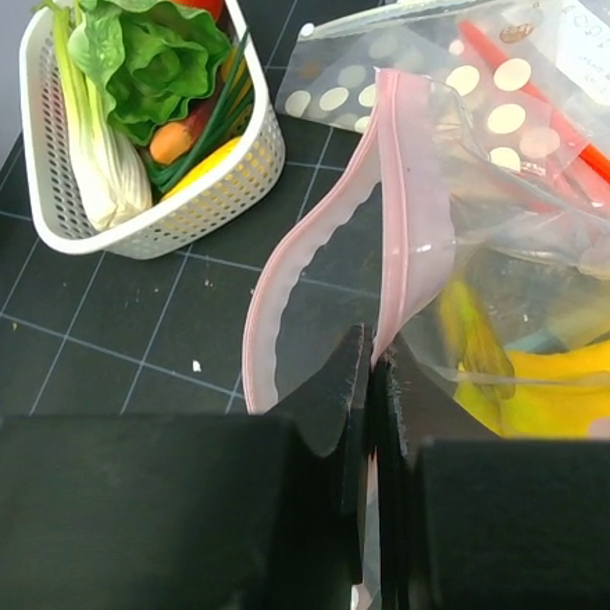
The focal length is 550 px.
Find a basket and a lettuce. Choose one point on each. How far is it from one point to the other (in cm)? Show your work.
Basket: pixel (239, 179), depth: about 44.7 cm
Lettuce: pixel (150, 53), depth: about 41.5 cm
Gap across the image: about 11.0 cm
Depth gap = 44.7 - 41.5 = 3.2 cm
Straight-line distance = sqrt(gap across the image^2 + depth gap^2) = sqrt(11.0^2 + 3.2^2) = 11.5 cm
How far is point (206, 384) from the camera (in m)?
0.458
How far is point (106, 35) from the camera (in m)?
0.412
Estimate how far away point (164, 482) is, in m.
0.031
